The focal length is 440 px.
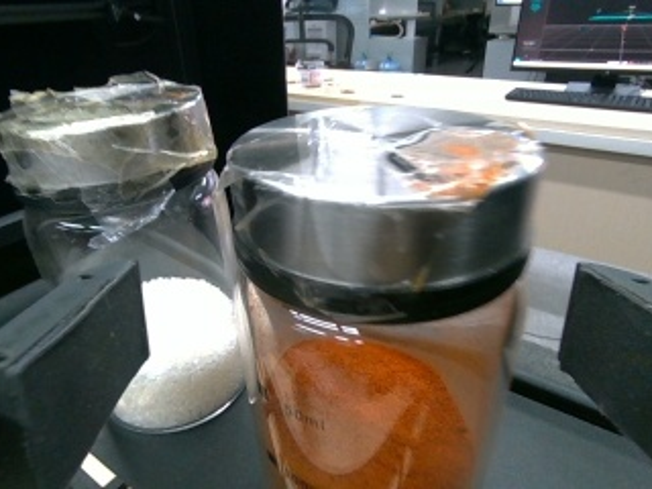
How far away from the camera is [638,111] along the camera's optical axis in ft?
4.631

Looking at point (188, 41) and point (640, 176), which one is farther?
point (640, 176)

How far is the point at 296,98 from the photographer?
1.714m

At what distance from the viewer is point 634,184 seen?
1284 millimetres

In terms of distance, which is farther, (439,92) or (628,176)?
(439,92)

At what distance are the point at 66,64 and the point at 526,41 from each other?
5.362ft

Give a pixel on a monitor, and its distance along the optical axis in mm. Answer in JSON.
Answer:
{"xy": [626, 31], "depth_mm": 1582}

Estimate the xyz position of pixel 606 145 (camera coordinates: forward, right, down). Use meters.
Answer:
(1.270, 0.785, -0.278)

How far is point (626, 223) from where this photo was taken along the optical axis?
4.386 ft

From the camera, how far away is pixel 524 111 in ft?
4.793

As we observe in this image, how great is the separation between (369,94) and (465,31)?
12.660ft

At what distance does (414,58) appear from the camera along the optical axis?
4.443 m

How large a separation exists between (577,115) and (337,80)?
99.5 cm

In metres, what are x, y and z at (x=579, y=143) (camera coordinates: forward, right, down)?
(1.304, 0.731, -0.292)

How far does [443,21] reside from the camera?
15.955 feet

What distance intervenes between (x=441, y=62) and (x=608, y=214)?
3.909 meters

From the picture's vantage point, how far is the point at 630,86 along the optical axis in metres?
1.629
